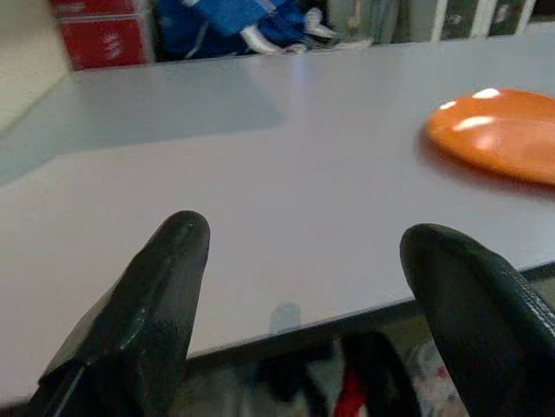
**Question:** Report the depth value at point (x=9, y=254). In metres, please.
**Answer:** 0.212

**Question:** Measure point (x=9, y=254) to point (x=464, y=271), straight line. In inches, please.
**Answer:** 9.7

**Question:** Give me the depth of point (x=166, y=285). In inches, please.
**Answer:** 2.7

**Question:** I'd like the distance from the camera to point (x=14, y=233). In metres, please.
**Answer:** 0.230

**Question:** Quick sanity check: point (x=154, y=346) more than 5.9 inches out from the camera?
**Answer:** no

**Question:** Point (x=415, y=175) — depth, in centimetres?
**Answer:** 27.1

